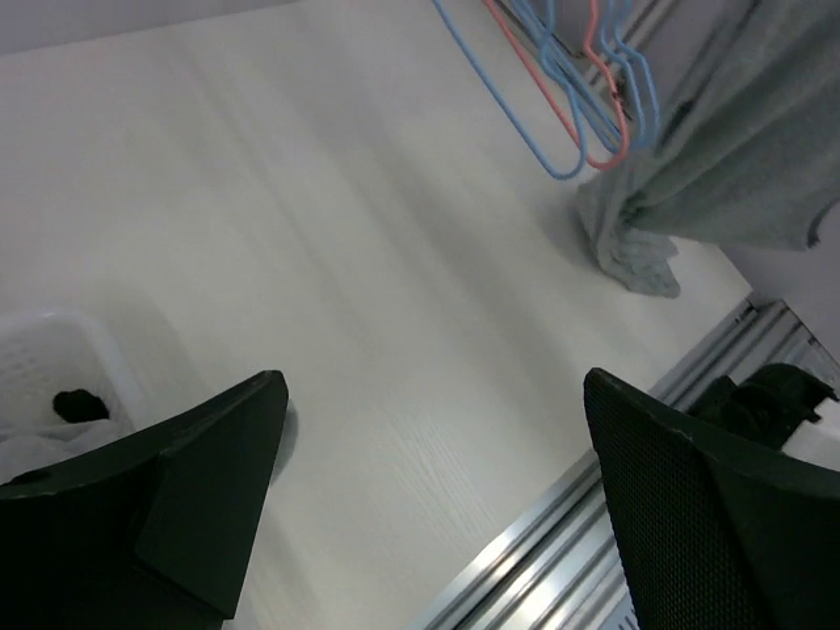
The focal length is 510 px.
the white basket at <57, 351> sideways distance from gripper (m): left by 0.28
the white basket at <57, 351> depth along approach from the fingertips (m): 0.14
